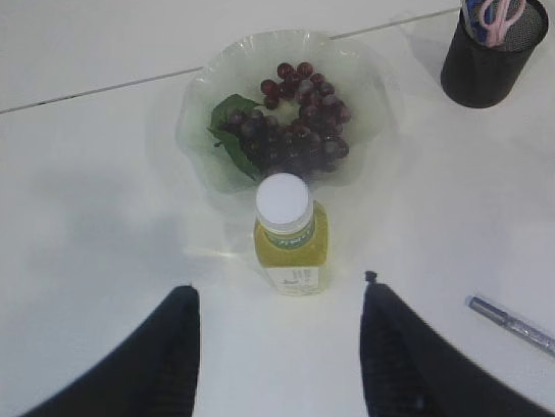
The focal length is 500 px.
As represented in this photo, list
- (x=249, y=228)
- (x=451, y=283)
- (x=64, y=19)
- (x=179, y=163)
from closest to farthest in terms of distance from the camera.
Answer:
(x=451, y=283), (x=249, y=228), (x=179, y=163), (x=64, y=19)

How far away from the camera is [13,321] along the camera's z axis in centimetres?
54.9

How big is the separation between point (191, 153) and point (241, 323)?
210 millimetres

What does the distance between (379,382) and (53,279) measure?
53.1cm

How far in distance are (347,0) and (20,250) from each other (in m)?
0.510

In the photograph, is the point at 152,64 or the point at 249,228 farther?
the point at 152,64

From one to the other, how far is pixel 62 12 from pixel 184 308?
2.397ft

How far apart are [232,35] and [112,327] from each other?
393 mm

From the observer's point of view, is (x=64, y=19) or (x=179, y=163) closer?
(x=179, y=163)

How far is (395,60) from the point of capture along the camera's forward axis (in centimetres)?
61.5

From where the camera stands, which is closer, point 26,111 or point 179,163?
point 179,163

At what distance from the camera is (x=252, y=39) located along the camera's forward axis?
585mm

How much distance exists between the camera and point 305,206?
341 mm

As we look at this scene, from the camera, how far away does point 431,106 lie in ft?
1.923

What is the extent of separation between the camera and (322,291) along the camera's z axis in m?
0.521

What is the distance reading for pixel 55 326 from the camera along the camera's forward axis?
0.541m

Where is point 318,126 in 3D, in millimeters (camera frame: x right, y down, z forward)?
(44, -87, 530)

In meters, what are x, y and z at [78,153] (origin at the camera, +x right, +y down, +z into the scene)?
(-0.246, -0.067, 0.616)

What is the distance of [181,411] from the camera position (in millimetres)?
103

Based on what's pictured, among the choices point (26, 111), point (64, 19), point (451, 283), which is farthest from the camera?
point (64, 19)

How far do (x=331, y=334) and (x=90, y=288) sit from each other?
264mm

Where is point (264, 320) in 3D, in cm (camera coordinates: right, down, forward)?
(-1.3, 11.4, 51.8)

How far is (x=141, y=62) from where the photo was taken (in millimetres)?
658
